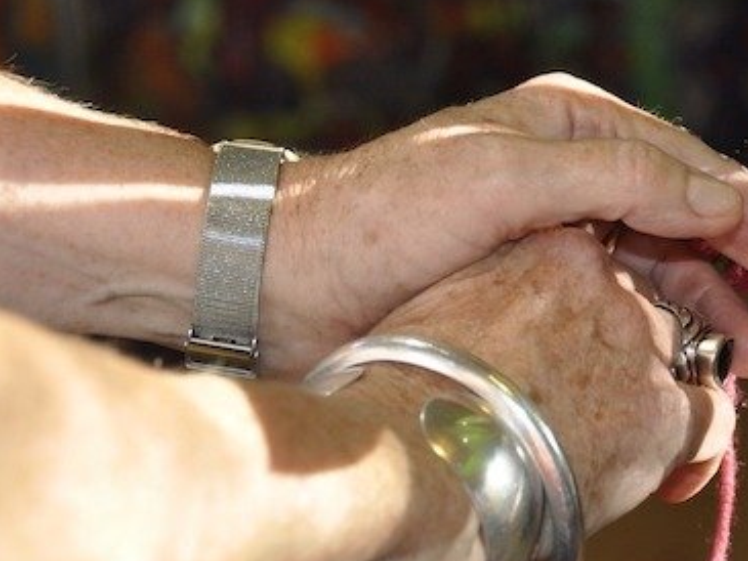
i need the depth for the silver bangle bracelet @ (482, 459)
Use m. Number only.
0.628
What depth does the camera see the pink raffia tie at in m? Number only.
0.744
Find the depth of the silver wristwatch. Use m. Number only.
0.716
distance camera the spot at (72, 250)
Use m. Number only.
0.731
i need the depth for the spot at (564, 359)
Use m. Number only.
0.670
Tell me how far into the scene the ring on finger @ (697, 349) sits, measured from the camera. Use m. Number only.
0.710
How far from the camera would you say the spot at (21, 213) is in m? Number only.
0.726
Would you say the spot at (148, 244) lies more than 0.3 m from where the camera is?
yes
